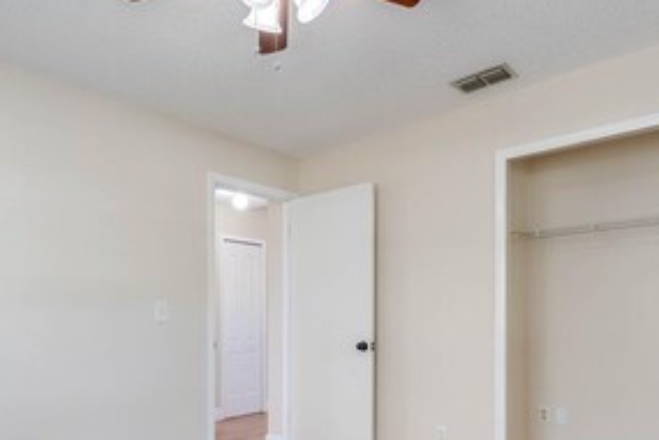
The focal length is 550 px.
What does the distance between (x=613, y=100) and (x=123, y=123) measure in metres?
2.72

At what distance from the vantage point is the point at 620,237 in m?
3.72

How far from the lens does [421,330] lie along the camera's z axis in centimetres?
368

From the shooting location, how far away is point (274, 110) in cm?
362

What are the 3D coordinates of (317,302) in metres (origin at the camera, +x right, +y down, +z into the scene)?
(-0.10, 0.65, 4.12)

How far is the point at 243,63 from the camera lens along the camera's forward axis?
301 cm

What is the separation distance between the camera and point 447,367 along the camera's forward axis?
3509 mm

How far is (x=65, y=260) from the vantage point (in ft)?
9.76

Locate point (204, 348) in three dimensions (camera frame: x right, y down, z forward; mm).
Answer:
(-864, 892, 3596)

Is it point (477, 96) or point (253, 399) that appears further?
point (253, 399)

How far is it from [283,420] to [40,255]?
2413 millimetres

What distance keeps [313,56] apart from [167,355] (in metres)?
1.96

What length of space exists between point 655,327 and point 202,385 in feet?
9.47

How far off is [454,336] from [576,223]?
1.15 meters

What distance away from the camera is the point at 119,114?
3385 millimetres

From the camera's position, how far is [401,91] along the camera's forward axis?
345 centimetres

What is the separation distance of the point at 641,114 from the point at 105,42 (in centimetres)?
267

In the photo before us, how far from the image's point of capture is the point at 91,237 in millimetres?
3113

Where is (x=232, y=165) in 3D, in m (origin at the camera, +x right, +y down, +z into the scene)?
(-0.72, -0.35, 4.06)

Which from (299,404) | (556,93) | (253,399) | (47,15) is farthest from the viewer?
(253,399)

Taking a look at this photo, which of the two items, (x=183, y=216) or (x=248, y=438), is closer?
(x=183, y=216)

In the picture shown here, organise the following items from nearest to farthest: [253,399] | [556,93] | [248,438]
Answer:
[556,93] → [248,438] → [253,399]

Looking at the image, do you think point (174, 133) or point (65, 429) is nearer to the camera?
point (65, 429)
